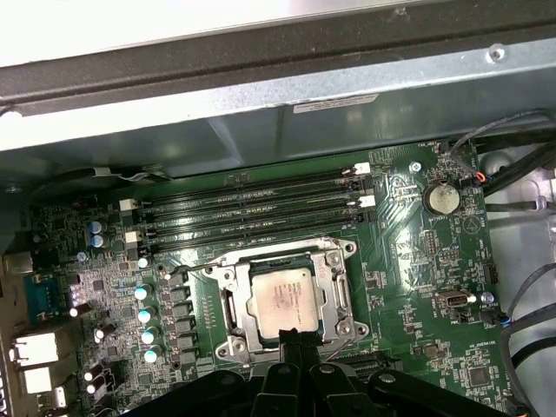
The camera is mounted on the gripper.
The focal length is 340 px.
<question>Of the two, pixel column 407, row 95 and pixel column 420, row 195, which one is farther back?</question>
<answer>pixel column 420, row 195</answer>
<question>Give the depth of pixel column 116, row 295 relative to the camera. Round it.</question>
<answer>0.23 m</answer>
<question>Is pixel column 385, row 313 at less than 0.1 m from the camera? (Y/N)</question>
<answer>N</answer>
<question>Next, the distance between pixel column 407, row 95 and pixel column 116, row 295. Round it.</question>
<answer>0.21 m</answer>
